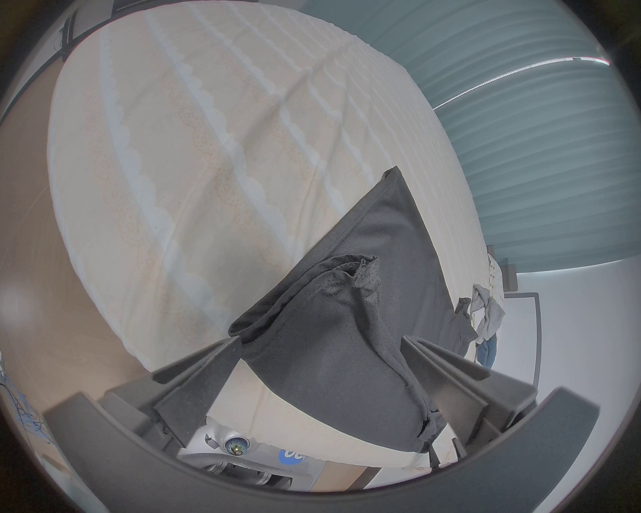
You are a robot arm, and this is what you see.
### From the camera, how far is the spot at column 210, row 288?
10.2 cm

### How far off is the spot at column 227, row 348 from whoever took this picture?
7.6 cm

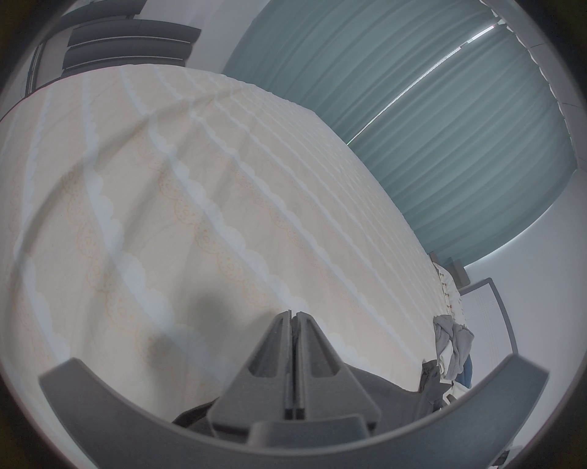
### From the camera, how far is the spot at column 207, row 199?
12.9 cm

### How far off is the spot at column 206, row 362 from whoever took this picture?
7.3 cm

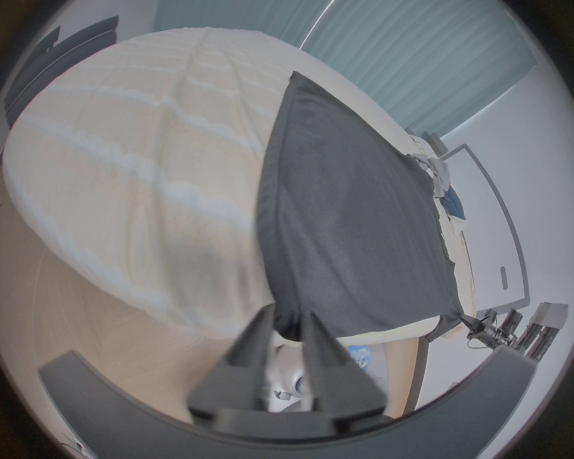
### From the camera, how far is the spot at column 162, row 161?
8.7 cm

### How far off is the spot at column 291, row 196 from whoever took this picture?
14.1 cm

